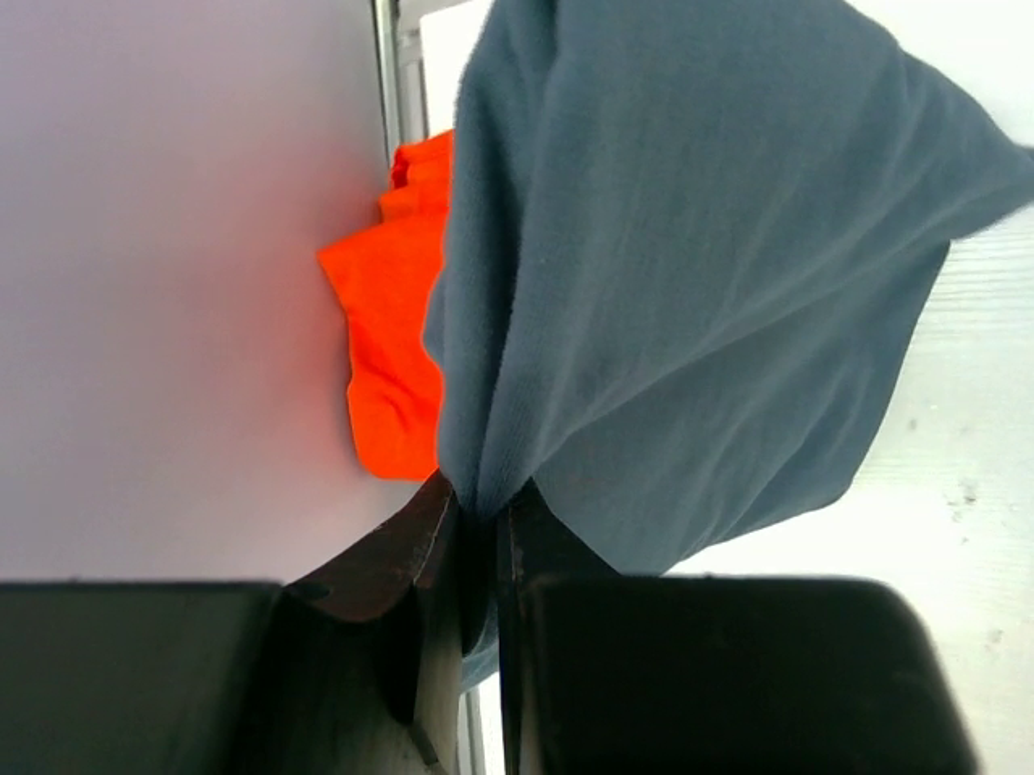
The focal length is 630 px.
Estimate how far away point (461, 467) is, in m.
0.119
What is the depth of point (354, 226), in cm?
43.1
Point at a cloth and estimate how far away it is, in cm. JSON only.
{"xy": [382, 270], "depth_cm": 38.3}
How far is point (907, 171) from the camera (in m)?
0.224
